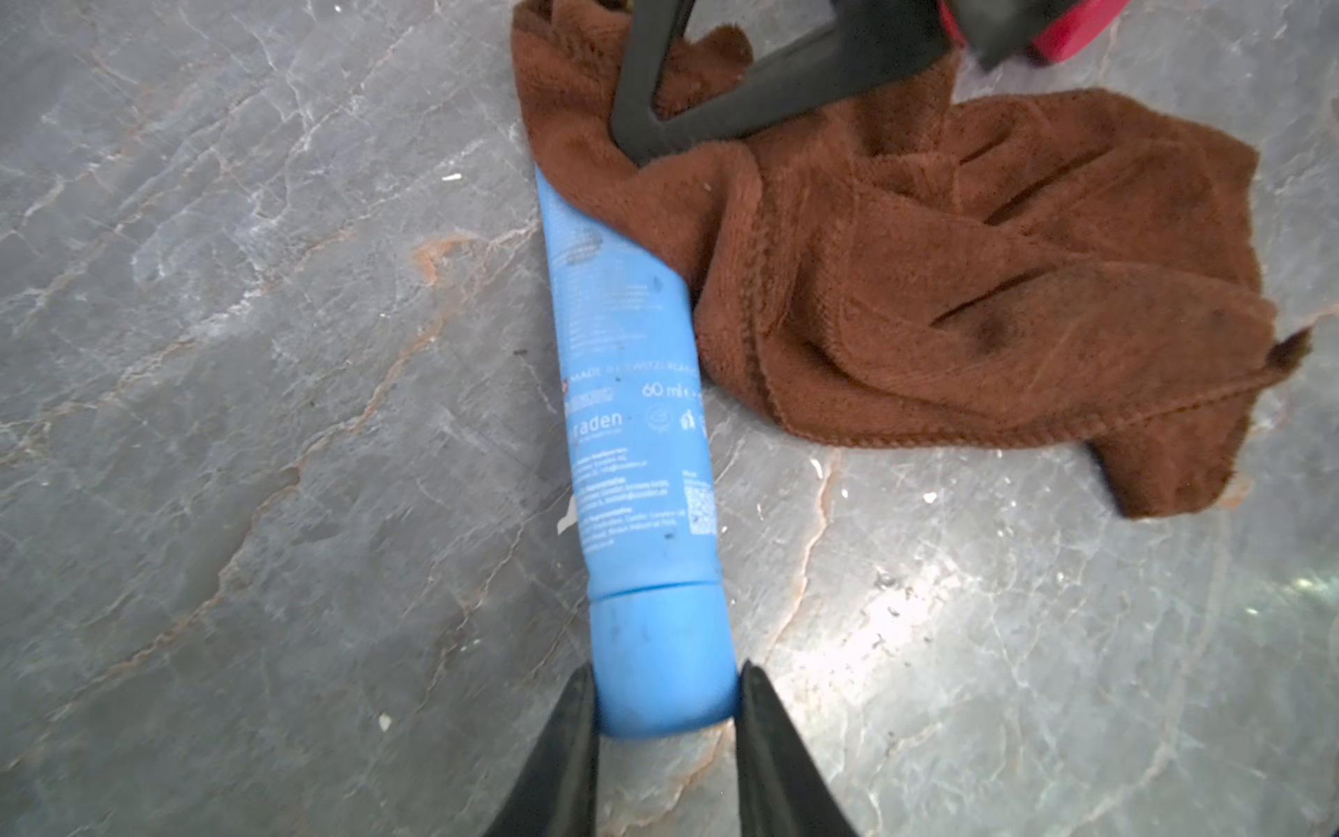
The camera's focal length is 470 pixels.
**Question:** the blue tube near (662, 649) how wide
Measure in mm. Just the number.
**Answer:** 30

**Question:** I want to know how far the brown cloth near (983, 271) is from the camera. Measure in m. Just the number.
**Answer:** 0.143

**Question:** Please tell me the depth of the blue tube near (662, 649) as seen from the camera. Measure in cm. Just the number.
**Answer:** 8.3

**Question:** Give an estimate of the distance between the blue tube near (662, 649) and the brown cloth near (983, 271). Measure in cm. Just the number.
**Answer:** 14.0

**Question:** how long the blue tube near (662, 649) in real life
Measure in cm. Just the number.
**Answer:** 10.5

